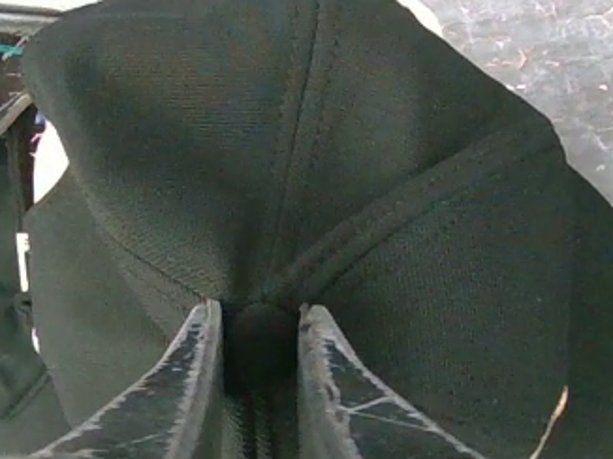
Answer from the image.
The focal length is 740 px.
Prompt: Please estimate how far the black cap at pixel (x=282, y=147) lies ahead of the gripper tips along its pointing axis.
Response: Approx. 4.6 centimetres.

